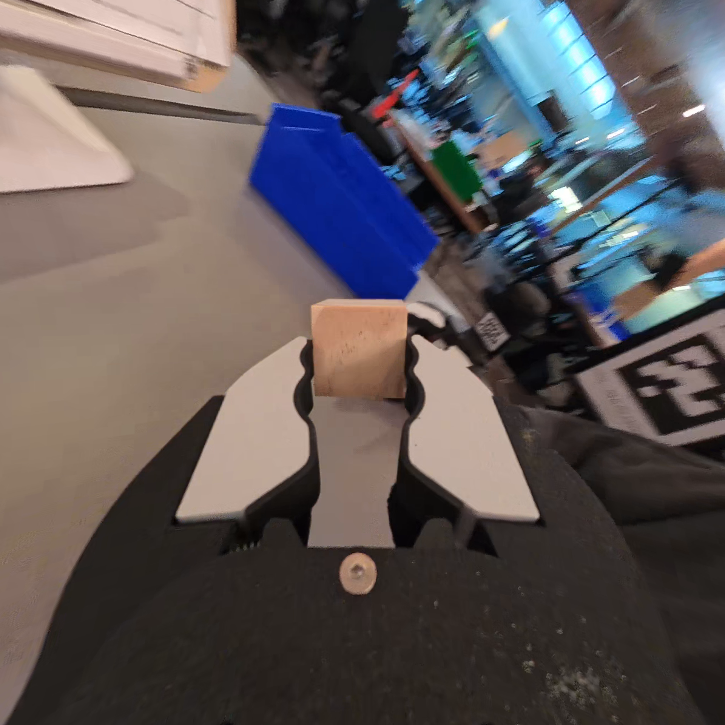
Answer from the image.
(1) How far from the camera would you say pixel [145, 206] is? Report lengths in cm. Number only.
Solution: 30.4
(2) I want to know how far pixel [145, 206] is from pixel [474, 424]. Report lengths in cm. Number only.
Solution: 37.4
(3) Give me the range from the camera to pixel [294, 361]. Report lengths in cm. Number only.
Solution: 10.8
